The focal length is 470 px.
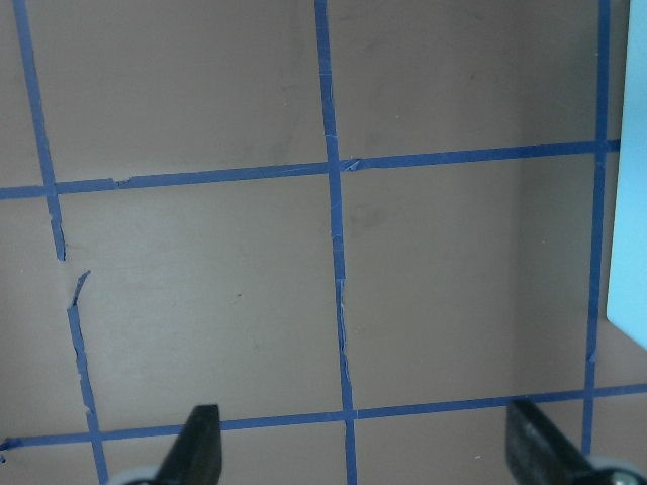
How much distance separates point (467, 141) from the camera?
16.09 inches

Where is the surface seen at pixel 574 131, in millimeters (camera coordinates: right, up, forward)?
(215, 95, 410)

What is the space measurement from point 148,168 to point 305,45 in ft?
0.557

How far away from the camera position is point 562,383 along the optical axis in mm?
461

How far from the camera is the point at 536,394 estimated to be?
46.2 centimetres

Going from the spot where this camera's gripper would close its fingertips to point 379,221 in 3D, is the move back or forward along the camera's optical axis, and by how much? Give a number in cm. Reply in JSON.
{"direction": "forward", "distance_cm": 26.1}

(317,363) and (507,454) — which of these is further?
(317,363)

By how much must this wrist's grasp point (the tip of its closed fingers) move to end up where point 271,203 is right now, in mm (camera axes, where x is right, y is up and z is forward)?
(-62, 92, 254)

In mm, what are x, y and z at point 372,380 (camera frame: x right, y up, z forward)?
(42, -137, 453)

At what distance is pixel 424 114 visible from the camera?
0.403m

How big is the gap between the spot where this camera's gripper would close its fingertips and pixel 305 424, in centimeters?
32.7

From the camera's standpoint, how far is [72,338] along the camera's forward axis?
17.05 inches

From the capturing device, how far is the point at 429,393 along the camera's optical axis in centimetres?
45.8

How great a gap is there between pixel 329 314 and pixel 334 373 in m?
0.060

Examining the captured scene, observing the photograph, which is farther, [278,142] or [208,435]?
[278,142]

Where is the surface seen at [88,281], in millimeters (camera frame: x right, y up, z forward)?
(-218, -38, 422)

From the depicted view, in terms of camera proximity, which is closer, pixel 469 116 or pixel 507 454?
pixel 507 454

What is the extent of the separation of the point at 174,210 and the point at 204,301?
3.45 inches

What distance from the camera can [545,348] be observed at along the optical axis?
45.2 centimetres

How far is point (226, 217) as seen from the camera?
415 mm

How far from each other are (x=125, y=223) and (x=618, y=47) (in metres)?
0.452

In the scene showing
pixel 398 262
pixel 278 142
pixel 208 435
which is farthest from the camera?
pixel 398 262

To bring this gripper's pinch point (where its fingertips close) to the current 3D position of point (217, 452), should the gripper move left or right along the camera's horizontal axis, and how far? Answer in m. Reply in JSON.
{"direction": "left", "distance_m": 0.045}

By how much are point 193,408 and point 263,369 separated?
7.9 centimetres

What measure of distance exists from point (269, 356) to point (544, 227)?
0.282m

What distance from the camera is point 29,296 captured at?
423 millimetres

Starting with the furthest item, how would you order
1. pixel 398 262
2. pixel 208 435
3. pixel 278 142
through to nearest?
pixel 398 262 → pixel 278 142 → pixel 208 435
